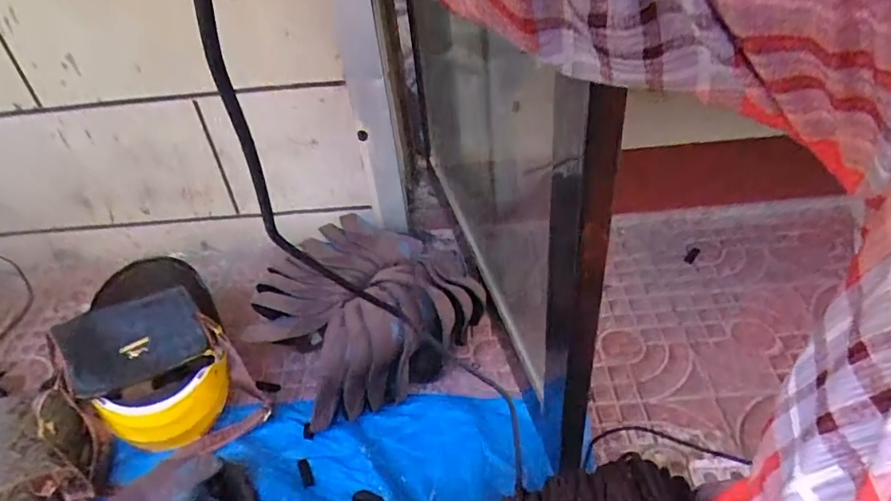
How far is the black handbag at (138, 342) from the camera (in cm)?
88.5
